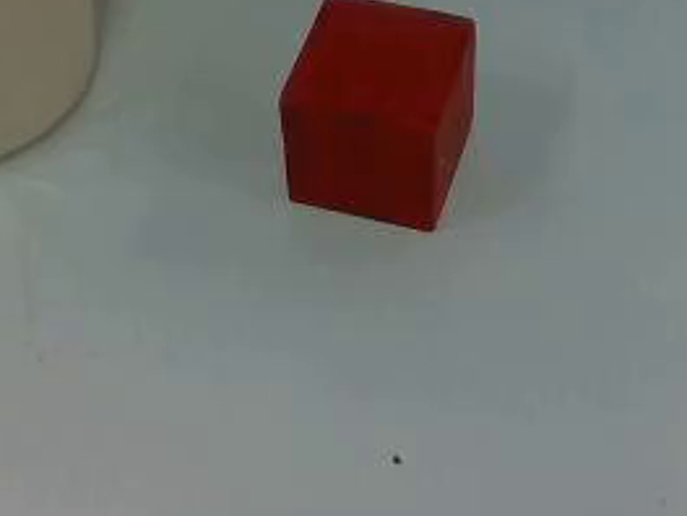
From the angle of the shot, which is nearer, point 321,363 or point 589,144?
point 321,363

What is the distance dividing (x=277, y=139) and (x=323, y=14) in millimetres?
53

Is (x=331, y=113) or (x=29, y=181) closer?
(x=331, y=113)

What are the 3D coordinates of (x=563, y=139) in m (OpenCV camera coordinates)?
(0.073, -0.040, 0.527)

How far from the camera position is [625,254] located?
496mm

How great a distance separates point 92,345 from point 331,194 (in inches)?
3.53

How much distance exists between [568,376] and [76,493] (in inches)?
5.74

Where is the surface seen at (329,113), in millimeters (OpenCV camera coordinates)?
(-4, -43, 474)

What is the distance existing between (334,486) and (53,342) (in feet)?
0.33

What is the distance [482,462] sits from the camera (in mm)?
449

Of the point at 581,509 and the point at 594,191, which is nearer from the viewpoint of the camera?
the point at 581,509

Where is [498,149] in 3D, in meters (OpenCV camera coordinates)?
(0.051, -0.036, 0.525)

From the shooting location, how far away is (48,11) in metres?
0.49

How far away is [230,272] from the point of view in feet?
1.63

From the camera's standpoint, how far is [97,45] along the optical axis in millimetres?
562

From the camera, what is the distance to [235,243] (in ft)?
1.65

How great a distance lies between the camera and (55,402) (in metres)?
0.47

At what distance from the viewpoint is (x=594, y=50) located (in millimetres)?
553

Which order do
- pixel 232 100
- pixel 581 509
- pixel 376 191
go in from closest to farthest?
pixel 581 509, pixel 376 191, pixel 232 100

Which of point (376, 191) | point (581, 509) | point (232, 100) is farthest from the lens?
point (232, 100)

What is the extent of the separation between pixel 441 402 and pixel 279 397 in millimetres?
47

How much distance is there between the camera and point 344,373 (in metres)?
0.47

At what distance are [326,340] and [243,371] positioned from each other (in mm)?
27
